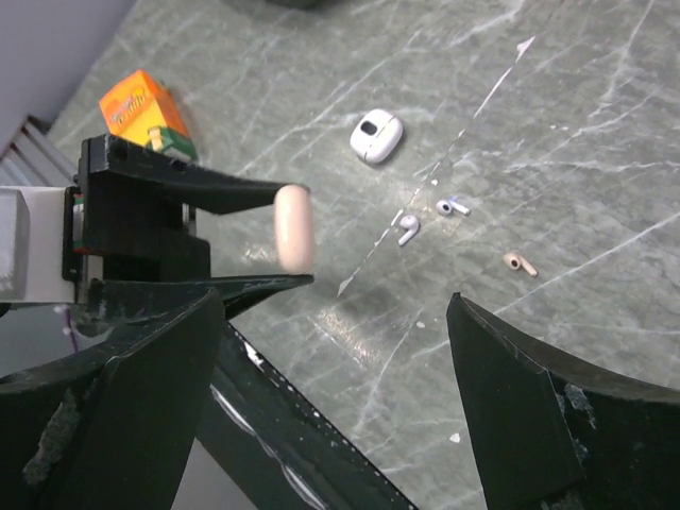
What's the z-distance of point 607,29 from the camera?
Maybe 393 mm.
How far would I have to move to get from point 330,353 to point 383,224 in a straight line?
I get 142 mm.
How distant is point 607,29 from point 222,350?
Approximately 507 mm.
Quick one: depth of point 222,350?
I'd say 464 mm.
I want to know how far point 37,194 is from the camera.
205 mm, roughly.
